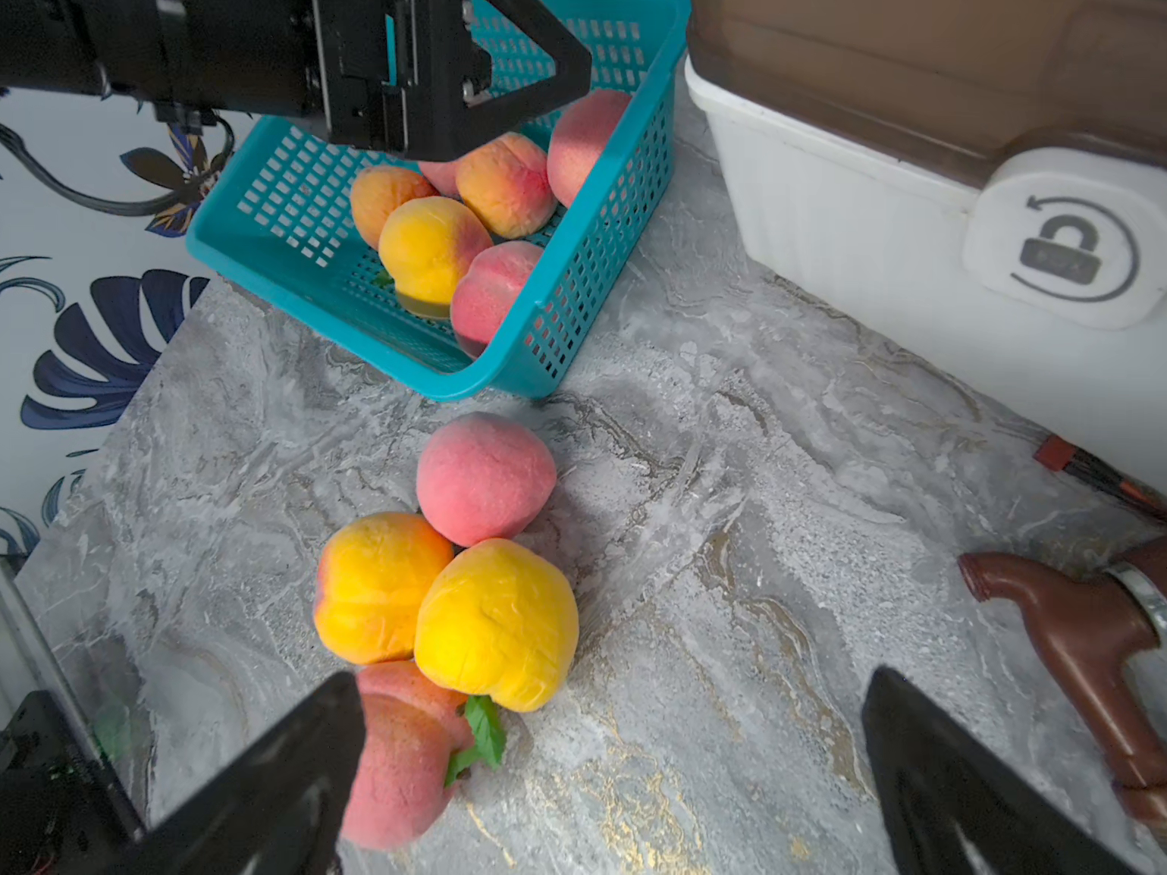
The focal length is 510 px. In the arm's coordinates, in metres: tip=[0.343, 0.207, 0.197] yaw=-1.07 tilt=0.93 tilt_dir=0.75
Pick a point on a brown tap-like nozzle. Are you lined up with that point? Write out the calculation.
Brown tap-like nozzle: pixel (1094, 635)
Where the gripper would land if lowered vertically: (738, 673)
Gap right in the picture ≈ 0.142 m
Gap up in the picture ≈ 0.015 m
Picture right, in the arm's axes = (cos(yaw), sin(yaw)) = (cos(-1.07), sin(-1.07)) = (0.480, -0.877)
Picture up, in the arm's axes = (-sin(yaw), cos(yaw)) = (0.877, 0.480)
Move = gap right · picture right + gap up · picture up = 0.142 · (0.480, -0.877) + 0.015 · (0.877, 0.480) = (0.081, -0.117) m
Goal = tip + move = (0.343, 0.207) + (0.081, -0.117) = (0.424, 0.090) m
Distance to move = √(0.081² + (-0.117)²) = 0.142 m
Lined up (within 0.02 m)? 0.142 ≥ 0.02, so no
